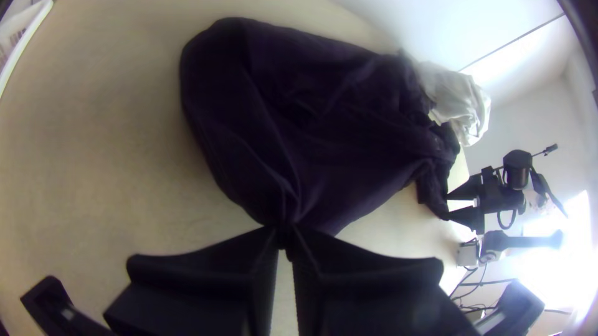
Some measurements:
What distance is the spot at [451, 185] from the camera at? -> Around 17.7 in.
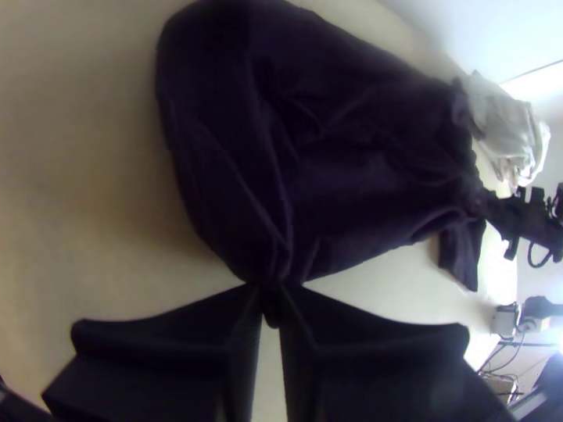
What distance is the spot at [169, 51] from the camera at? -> Around 6.9 in.
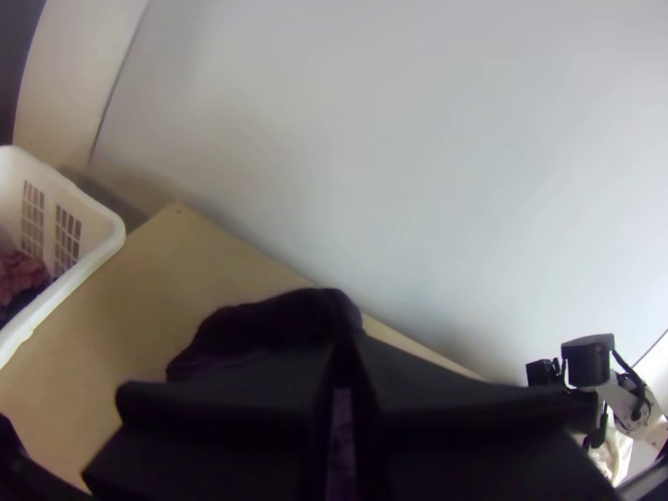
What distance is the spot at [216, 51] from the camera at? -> Around 20.6 in.
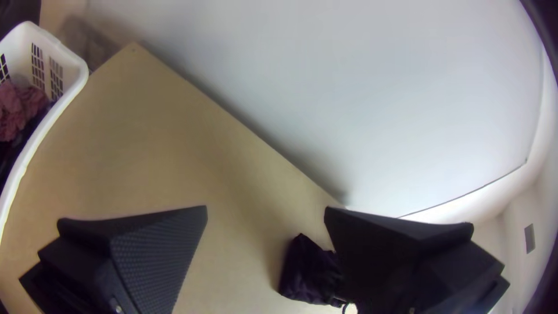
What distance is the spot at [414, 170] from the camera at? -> Around 27.0 in.
